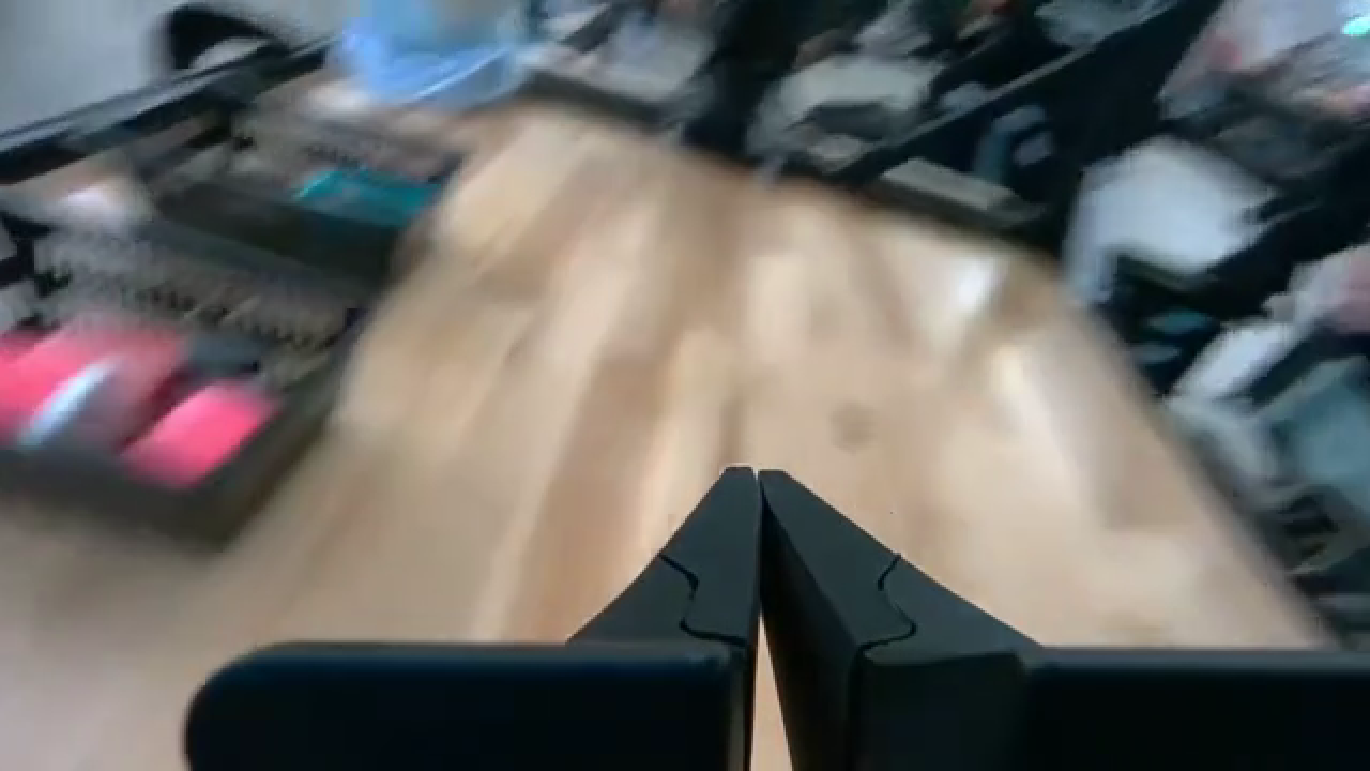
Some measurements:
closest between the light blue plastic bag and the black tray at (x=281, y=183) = The black tray.
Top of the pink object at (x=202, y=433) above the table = 4 cm.
